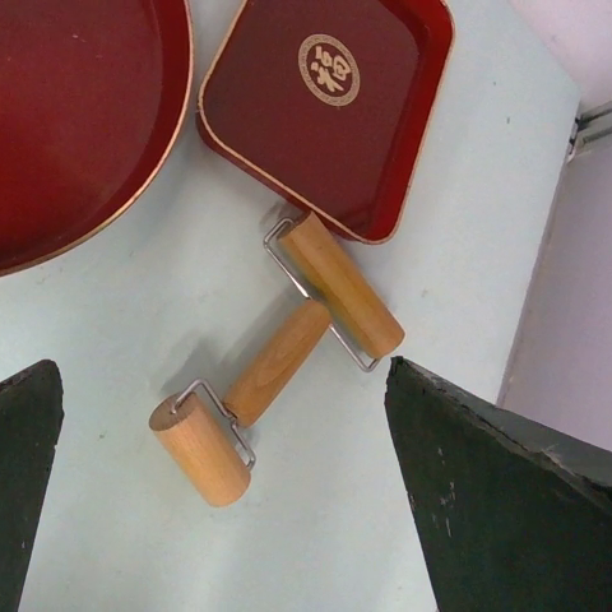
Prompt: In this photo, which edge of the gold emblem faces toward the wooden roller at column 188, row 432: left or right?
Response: left

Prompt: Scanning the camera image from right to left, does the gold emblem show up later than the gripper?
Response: no

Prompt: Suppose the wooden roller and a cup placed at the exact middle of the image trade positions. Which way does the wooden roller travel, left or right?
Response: right

